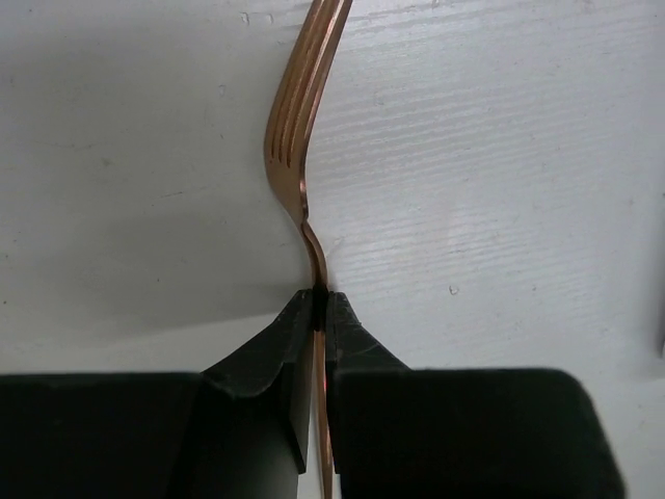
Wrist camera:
Prompt: Compare the depth of pixel [541, 153] and pixel [14, 182]; which is closer to the camera? Use a full sentence.
Response: Depth-wise, of pixel [541, 153] and pixel [14, 182], the nearer is pixel [14, 182].

Prompt: Compare the depth of pixel [102, 379] and pixel [353, 111]; which is closer to the camera? Use a full sentence.
Response: Depth-wise, of pixel [102, 379] and pixel [353, 111], the nearer is pixel [102, 379].

Prompt: how far away is pixel [310, 132] from the camera in this shot
Roughly is fine. Use a full sentence.
Response: The range from the camera to pixel [310, 132] is 12 centimetres.

Prompt: How much distance separates the camera from pixel [564, 56]? Roughly is fine. Use a full sentence.
Response: The distance between the camera and pixel [564, 56] comes out to 13 centimetres.

